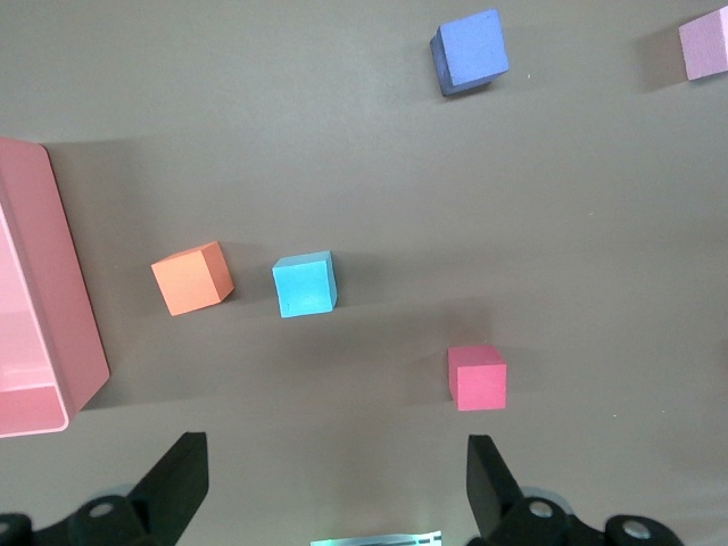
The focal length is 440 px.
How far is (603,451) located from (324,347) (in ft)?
1.387

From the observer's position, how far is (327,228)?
53.6 cm

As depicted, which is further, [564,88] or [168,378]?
[168,378]

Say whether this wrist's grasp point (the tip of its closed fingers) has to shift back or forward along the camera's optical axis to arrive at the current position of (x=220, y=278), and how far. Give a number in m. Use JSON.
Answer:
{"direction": "forward", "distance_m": 0.349}

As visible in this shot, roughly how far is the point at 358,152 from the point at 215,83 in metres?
0.178

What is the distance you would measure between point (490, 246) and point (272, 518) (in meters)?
0.496

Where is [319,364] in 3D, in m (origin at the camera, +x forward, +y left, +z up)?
(0.581, 0.064, -0.114)

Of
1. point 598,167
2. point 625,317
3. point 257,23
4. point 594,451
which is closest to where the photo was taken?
point 257,23

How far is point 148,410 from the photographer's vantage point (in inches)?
23.37

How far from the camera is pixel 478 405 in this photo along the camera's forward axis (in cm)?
53.6

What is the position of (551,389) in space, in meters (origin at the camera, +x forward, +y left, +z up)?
(0.595, -0.249, -0.151)

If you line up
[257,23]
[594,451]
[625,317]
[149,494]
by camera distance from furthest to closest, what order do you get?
[594,451]
[625,317]
[257,23]
[149,494]

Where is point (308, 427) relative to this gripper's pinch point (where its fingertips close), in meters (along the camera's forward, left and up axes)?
(0.440, 0.070, -0.142)

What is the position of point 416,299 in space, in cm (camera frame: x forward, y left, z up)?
(56.1, -6.3, -2.8)

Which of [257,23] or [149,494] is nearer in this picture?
[149,494]

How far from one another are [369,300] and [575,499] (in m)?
0.430

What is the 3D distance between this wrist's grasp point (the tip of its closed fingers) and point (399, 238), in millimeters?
396

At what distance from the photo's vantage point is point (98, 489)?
2.047 ft

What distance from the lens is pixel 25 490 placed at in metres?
0.623

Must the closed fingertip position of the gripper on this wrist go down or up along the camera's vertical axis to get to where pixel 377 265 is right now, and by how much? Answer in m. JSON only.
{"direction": "up", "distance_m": 0.078}

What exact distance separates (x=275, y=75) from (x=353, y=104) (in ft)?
0.301

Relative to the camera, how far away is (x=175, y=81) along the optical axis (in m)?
0.492

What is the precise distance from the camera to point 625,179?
1.726ft

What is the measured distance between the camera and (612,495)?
63.9 centimetres

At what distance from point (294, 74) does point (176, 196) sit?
198 mm

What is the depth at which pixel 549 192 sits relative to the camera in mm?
529

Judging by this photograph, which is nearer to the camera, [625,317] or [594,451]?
[625,317]
